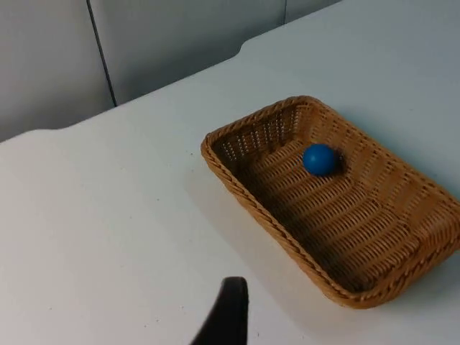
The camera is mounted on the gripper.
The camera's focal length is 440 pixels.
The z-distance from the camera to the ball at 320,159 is 60 centimetres.
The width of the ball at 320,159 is 5 centimetres.
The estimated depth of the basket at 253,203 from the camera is 52 centimetres.
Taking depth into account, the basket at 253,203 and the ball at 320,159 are 13 centimetres apart.
